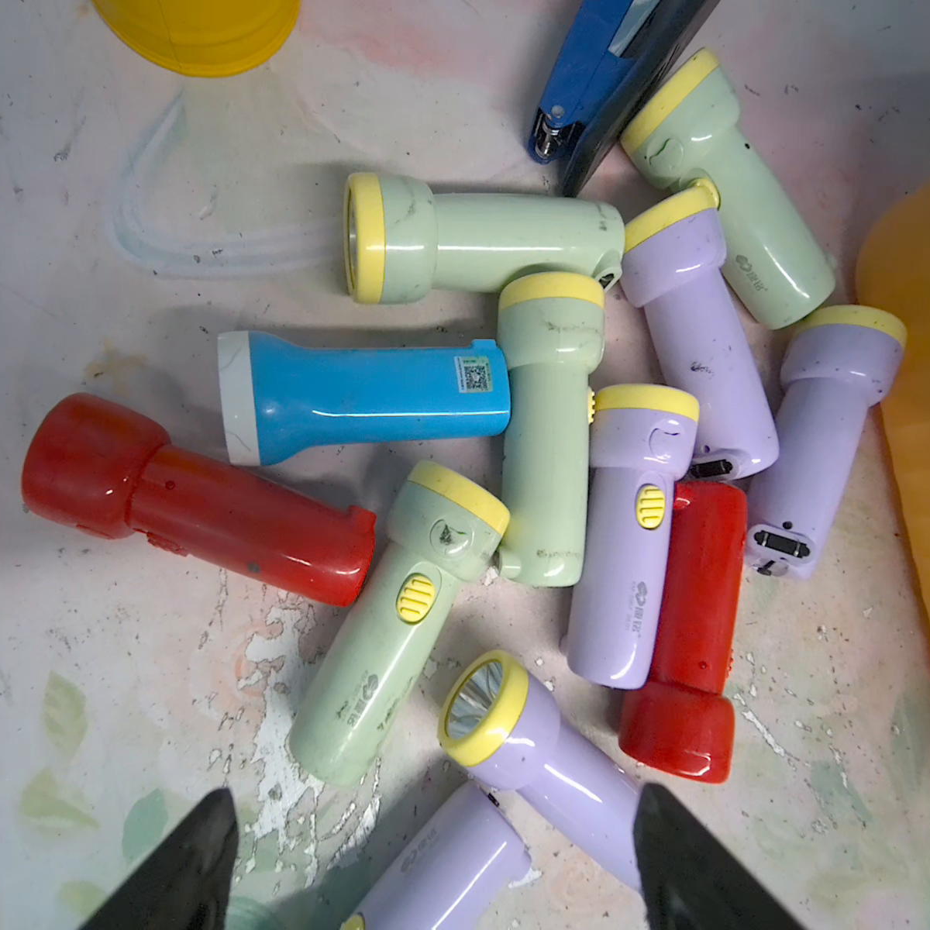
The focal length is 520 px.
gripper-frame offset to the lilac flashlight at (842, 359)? The TCP reaches the lilac flashlight at (842, 359) after a tool-frame translation of 190 mm to the right, 32 mm up and 181 mm forward.
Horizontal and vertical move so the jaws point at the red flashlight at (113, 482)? 113 mm to the left and 9 mm up should do it.
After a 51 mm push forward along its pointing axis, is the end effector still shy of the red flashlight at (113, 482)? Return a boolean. True
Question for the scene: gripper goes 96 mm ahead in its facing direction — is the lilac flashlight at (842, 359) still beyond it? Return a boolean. True
